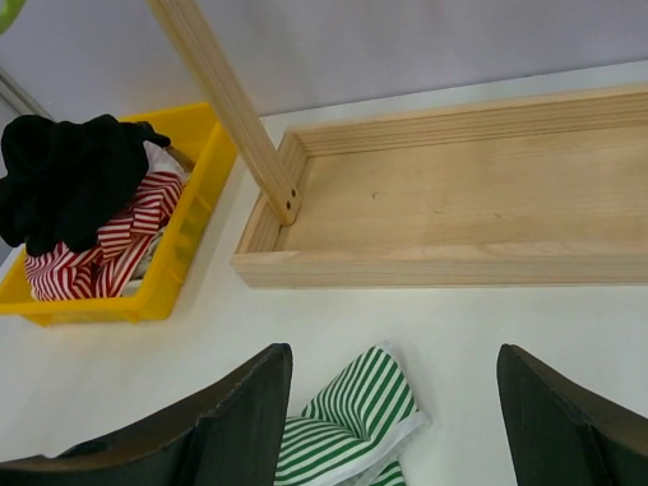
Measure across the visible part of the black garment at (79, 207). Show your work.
Real size ≈ 14.9 cm
Edge pixels: (78, 124), (80, 252)
Size in the image = √((80 - 78)² + (252 - 124)²) = 128 px
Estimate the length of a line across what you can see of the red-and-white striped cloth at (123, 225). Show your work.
Real size ≈ 22.8 cm
Edge pixels: (46, 300), (182, 170)
Size in the image = √((182 - 46)² + (300 - 170)²) = 188 px
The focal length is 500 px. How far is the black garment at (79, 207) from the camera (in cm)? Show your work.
Depth = focal length · real size / size in the image = 500 · 14.9 / 128 = 58.2 cm
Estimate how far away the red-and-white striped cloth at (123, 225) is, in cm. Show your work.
Depth = focal length · real size / size in the image = 500 · 22.8 / 188 = 60.6 cm
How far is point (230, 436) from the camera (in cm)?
9.6
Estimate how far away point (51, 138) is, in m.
0.563
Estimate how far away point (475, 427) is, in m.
0.442
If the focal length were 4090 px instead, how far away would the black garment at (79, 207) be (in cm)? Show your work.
Depth = focal length · real size / size in the image = 4090 · 14.9 / 128 = 476.1 cm
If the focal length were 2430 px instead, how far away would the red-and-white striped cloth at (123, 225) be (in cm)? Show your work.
Depth = focal length · real size / size in the image = 2430 · 22.8 / 188 = 294.7 cm
